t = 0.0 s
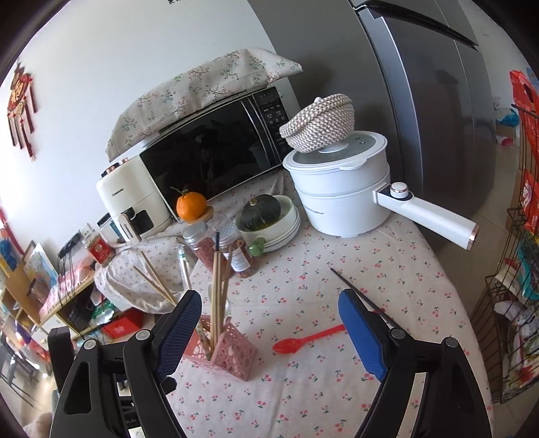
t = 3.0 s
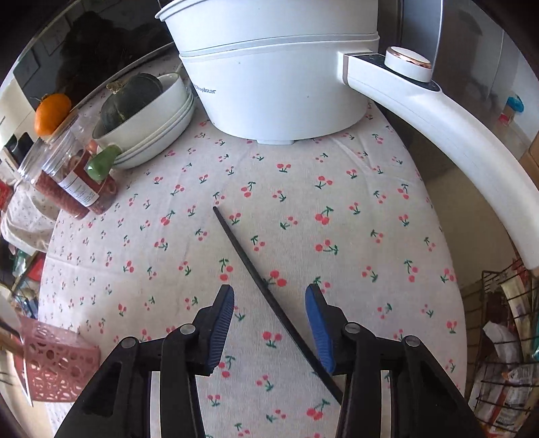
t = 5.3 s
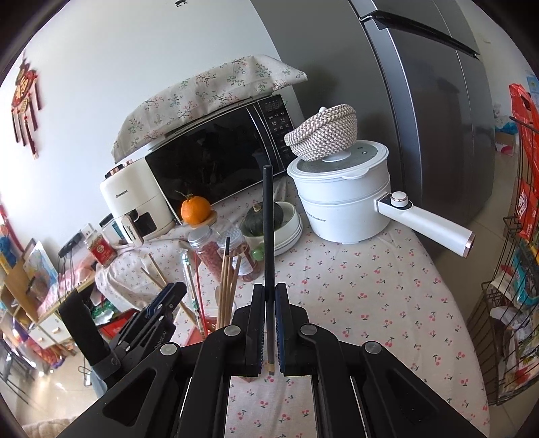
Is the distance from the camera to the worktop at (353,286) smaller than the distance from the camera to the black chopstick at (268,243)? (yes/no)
no
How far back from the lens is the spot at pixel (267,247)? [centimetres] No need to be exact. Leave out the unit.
14
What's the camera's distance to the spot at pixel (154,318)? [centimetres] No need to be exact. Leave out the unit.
17
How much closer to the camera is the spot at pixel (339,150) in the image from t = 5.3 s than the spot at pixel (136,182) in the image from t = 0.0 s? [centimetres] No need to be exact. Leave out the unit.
20
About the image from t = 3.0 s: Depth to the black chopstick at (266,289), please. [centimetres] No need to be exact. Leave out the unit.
15
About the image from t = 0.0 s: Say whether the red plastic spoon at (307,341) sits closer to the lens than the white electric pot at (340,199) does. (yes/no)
yes
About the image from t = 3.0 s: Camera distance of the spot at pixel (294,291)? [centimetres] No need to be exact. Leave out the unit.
15
